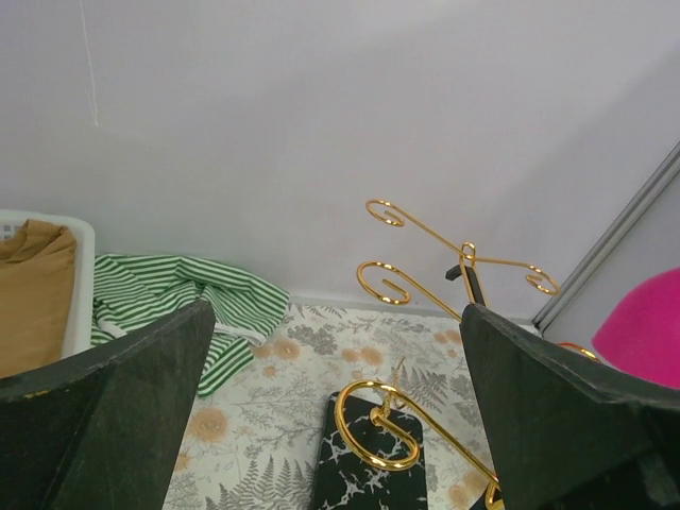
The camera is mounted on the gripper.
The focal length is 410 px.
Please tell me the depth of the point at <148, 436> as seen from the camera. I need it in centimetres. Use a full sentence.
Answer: In this image, the depth of the point at <148, 436> is roughly 10.2 centimetres.
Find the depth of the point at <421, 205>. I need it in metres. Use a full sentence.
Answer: The point at <421, 205> appears at a camera distance of 0.709 metres.
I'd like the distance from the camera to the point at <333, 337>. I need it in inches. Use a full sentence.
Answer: The camera is separated from the point at <333, 337> by 27.3 inches.
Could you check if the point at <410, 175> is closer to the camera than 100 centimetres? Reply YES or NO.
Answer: YES.
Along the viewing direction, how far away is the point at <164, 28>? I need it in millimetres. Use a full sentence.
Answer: The point at <164, 28> appears at a camera distance of 459 millimetres.
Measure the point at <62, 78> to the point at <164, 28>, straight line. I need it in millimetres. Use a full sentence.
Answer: As the crow flies, the point at <62, 78> to the point at <164, 28> is 130 millimetres.
